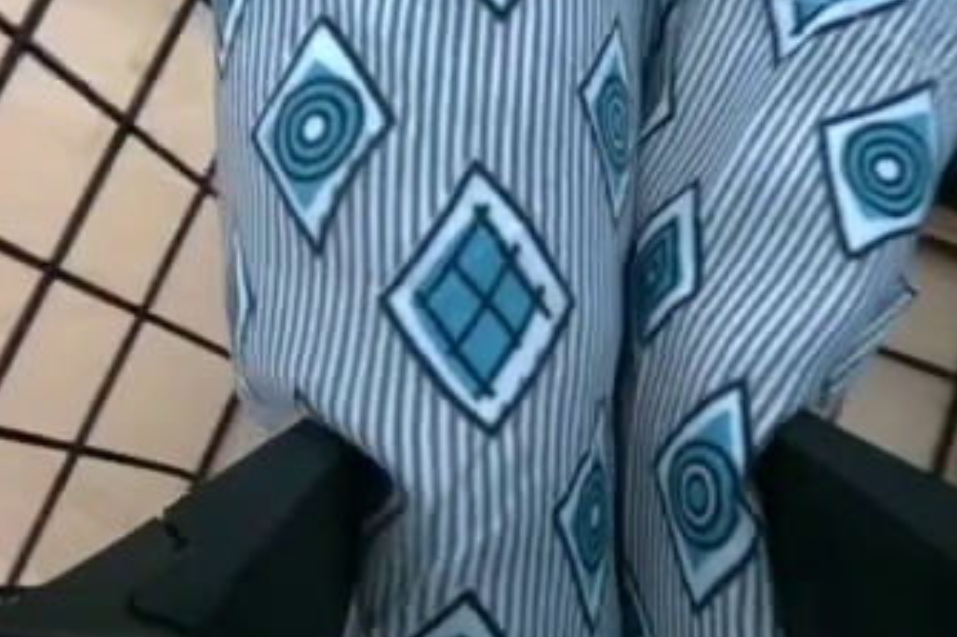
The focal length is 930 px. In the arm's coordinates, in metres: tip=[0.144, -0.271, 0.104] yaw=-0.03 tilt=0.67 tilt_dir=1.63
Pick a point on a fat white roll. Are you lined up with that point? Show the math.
Fat white roll: pixel (455, 189)
Where the gripper would land if lowered vertically: (544, 438)
Error right in the picture ≈ -0.009 m
Error up in the picture ≈ 0.021 m
Picture right, in the arm's axes = (cos(yaw), sin(yaw)) = (cos(-0.03), sin(-0.03)) = (1.000, -0.030)
Picture up, in the arm's axes = (-sin(yaw), cos(yaw)) = (0.030, 1.000)
Move = error right × picture right + error up × picture up = -0.009 × (1.000, -0.030) + 0.021 × (0.030, 1.000) = (-0.008, 0.021) m
New position = tip + move = (0.144, -0.271) + (-0.008, 0.021) = (0.136, -0.250) m
Length of the move = √((-0.008)² + 0.021²) = 0.022 m
Lined up (within 0.02 m)? 0.022 ≥ 0.02, so no
